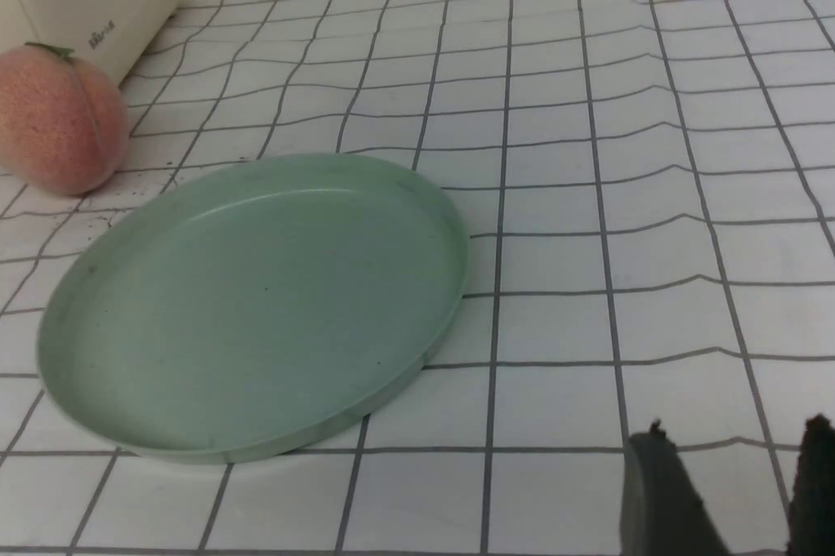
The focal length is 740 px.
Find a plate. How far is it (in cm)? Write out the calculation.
Location: (248, 317)
Endpoints: (42, 381), (468, 239)
Span in the image = √((468 − 42)² + (381 − 239)²) = 449 px
Actual span ≈ 18.3 cm
Depth = focal length × actual span ÷ span in the image = 740 × 18.3 ÷ 449 = 30.2 cm
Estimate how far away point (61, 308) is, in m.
0.329
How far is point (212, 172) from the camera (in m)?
0.431
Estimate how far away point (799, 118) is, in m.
0.384
